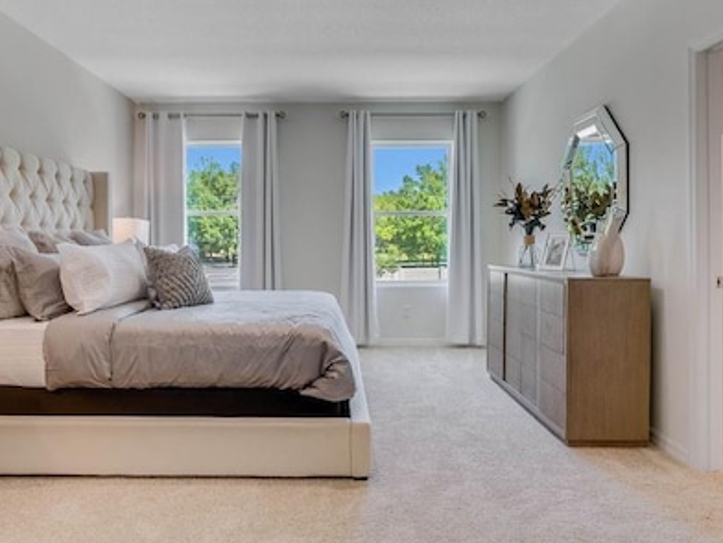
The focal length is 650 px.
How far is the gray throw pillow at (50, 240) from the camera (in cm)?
388.5
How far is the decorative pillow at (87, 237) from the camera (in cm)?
437.1
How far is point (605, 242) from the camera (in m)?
3.570
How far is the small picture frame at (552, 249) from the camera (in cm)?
482.8
